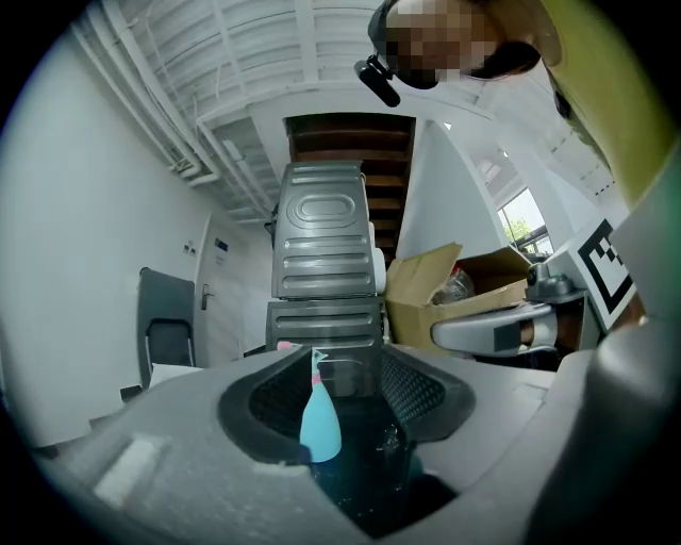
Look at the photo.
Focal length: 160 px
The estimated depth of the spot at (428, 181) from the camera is 1.40 metres.
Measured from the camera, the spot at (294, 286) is 0.68 metres away.
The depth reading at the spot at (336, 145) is 1.37 metres.
